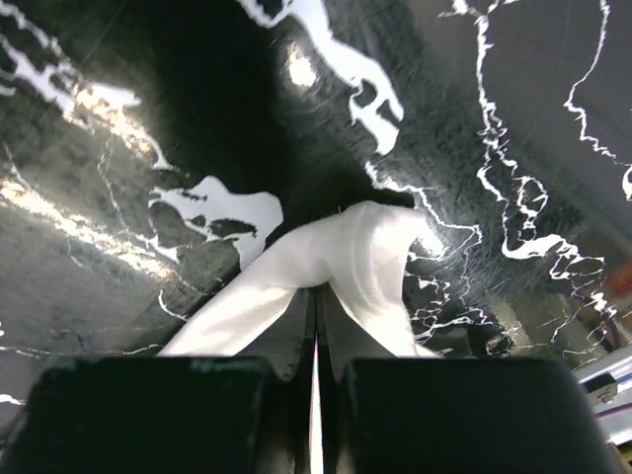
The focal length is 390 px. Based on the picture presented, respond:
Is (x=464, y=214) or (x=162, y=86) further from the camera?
(x=464, y=214)

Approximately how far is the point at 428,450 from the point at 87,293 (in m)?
0.128

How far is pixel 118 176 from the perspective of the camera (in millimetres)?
101

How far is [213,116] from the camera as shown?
0.097 meters

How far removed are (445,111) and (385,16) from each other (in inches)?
1.37

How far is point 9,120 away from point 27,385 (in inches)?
4.59

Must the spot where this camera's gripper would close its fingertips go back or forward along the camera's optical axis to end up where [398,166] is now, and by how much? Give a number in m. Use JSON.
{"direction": "back", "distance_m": 0.026}

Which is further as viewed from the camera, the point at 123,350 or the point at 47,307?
the point at 123,350

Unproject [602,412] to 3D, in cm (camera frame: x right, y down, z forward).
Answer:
(33.6, 20.3, 45.4)

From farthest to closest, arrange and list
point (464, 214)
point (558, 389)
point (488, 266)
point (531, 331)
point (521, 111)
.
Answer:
point (531, 331)
point (488, 266)
point (464, 214)
point (521, 111)
point (558, 389)

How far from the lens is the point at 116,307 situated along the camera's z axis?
0.440 ft

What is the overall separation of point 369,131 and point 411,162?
0.066 ft

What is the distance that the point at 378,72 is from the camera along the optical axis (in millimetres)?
100

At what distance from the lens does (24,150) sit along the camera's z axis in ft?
0.295

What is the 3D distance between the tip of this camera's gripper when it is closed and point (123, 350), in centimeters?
7.9

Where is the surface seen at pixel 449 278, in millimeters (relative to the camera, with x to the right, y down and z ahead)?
(60, 17, 178)

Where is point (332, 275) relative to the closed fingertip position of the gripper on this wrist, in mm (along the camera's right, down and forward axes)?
(6, -8, -14)

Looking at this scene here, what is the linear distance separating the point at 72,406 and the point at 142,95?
7.7cm

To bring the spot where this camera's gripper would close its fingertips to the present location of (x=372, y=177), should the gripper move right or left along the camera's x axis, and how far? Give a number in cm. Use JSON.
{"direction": "right", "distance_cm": 1.9}

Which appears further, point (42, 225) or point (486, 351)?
point (486, 351)

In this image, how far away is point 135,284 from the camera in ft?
0.424

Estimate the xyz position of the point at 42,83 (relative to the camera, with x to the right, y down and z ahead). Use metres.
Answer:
(-0.059, -0.034, 0.082)

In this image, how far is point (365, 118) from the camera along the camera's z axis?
108mm

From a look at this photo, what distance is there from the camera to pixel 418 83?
10.5 centimetres

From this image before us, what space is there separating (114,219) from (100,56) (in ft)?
0.148

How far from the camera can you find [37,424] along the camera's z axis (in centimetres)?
3.1

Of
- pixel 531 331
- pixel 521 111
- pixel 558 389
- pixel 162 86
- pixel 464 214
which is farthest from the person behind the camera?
pixel 531 331
